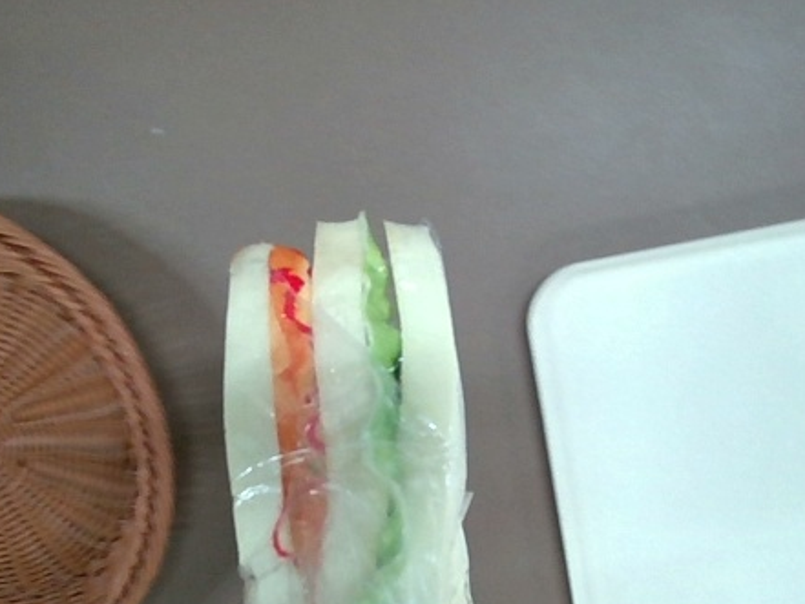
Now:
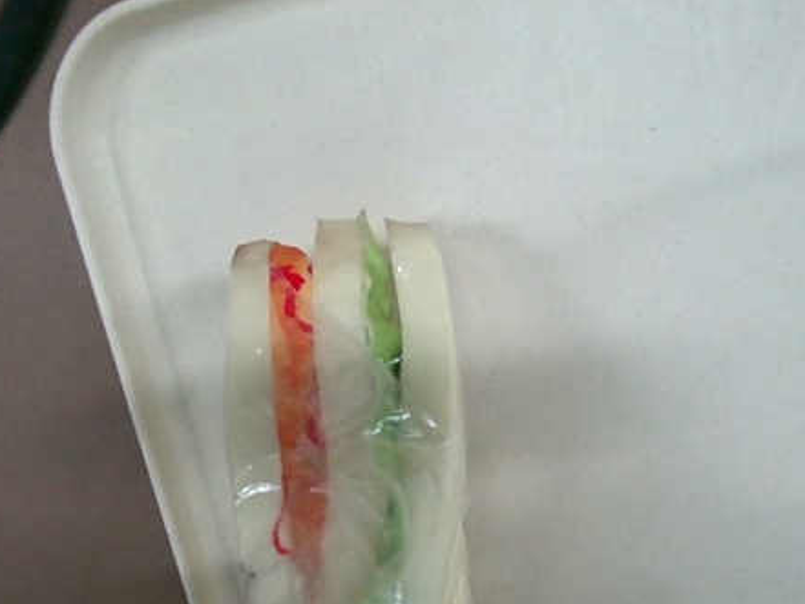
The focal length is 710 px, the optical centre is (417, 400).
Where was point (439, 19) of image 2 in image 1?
[717, 271]
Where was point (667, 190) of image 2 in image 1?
out of view
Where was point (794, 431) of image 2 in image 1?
out of view
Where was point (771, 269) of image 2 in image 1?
out of view
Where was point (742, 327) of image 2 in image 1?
out of view
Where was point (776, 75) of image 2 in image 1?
out of view
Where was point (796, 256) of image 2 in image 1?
out of view
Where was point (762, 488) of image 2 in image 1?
out of view
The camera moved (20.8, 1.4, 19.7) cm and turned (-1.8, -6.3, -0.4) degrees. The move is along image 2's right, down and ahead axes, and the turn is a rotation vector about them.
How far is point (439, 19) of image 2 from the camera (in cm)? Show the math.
Same point in image 1: (717, 271)
Lens distortion: small
With the camera's turn undone = (717, 271) rotated by (1.8, 6.3, 0.4) degrees = (817, 242)
Shift in x = 817 − 439 = 378 px
Pixels from centre = 817 − 417 = 400 px
Depth = (focal length × move right − pixels from centre × move ahead) / shift = (710 × 20.8 − 400 × 19.7) / 378 = (14768 − 7880) / 378 = 6888 / 378 = 18.2 cm
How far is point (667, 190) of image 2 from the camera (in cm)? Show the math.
Same point in image 1: out of view, so can't triangulate
Depth ≈ 18.1 cm
